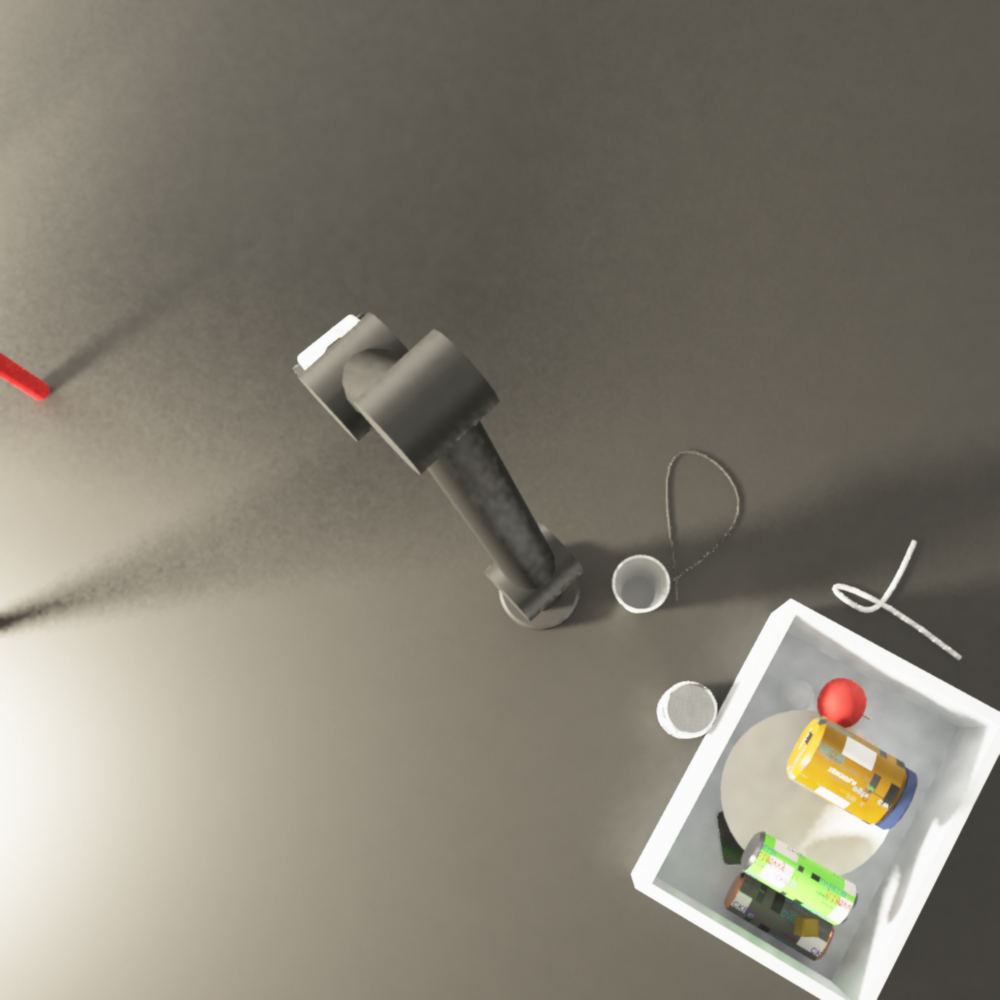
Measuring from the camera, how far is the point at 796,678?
1672 mm

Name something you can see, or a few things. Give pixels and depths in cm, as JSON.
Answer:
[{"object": "block", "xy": [806, 926], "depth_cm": 153.2}, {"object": "jar", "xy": [687, 710], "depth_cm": 154.4}]

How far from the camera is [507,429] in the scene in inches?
69.88

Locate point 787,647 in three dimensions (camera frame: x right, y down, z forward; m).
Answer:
(0.394, 0.202, 1.681)

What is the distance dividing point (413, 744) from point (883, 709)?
2.101 feet

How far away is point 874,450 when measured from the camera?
1.729 metres

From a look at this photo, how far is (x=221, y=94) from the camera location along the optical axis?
1917 millimetres

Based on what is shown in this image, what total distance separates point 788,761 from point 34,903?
3.408 ft

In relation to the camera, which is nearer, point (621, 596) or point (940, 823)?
point (940, 823)

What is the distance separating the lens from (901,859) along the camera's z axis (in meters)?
1.578

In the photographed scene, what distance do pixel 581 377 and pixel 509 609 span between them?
35.8 centimetres

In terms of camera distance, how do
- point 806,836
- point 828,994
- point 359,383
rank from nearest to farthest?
point 359,383 → point 828,994 → point 806,836

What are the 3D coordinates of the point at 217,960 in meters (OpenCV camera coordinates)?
(-0.381, 0.622, 1.656)

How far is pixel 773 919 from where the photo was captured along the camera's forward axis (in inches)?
61.52

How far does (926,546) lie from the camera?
5.568 ft

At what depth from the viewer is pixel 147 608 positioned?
5.778 ft

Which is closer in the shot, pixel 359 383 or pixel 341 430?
pixel 359 383

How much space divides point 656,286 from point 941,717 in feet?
2.370
